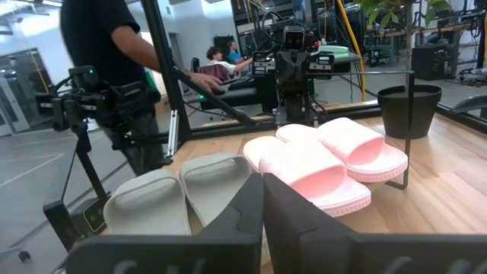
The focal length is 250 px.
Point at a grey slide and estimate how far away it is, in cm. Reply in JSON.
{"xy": [144, 210], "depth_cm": 31.4}
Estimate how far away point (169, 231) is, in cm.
28.1
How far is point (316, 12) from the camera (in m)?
1.251
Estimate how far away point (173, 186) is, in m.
0.330
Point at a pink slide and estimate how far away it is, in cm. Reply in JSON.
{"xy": [300, 162], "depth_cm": 31.8}
